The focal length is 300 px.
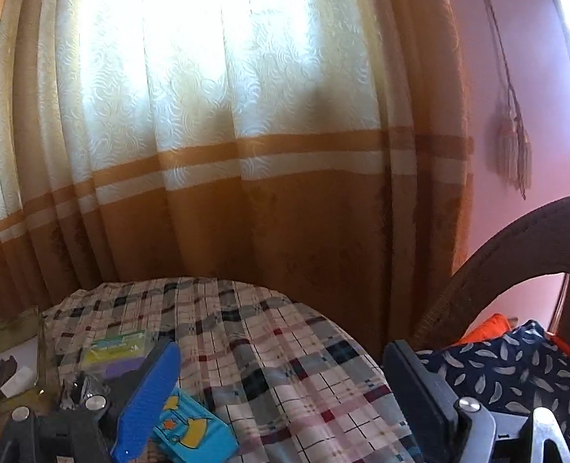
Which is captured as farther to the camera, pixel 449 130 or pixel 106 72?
pixel 106 72

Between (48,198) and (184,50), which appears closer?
(184,50)

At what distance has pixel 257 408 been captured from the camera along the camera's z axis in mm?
191

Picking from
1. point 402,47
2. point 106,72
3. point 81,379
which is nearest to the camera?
point 81,379

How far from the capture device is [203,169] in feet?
1.55

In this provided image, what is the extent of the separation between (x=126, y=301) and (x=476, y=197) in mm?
660

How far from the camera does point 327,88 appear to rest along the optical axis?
45.4 centimetres

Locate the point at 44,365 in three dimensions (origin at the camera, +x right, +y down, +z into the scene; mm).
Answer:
(-231, 120, 188)

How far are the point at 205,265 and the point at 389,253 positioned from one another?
1.007ft

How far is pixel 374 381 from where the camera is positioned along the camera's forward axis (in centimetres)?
19.5

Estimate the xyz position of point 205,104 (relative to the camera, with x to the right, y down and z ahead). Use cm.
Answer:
(-13.7, -22.5, 47.0)

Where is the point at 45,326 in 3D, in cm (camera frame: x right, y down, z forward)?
(-30.7, 11.1, 26.8)

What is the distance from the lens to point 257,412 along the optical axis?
0.617 ft

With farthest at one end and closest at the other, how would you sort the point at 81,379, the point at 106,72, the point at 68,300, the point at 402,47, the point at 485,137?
1. the point at 485,137
2. the point at 106,72
3. the point at 68,300
4. the point at 402,47
5. the point at 81,379

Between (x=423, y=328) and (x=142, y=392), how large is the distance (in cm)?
35.1

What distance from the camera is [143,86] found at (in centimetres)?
45.9

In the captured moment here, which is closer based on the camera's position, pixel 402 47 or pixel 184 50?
pixel 402 47

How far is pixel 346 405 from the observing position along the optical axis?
0.18 metres

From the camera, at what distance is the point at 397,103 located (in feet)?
1.14

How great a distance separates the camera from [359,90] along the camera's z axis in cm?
37.9

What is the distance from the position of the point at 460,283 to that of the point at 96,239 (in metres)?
0.65

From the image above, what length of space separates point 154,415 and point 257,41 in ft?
1.56

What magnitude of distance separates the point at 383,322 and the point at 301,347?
27.8 cm
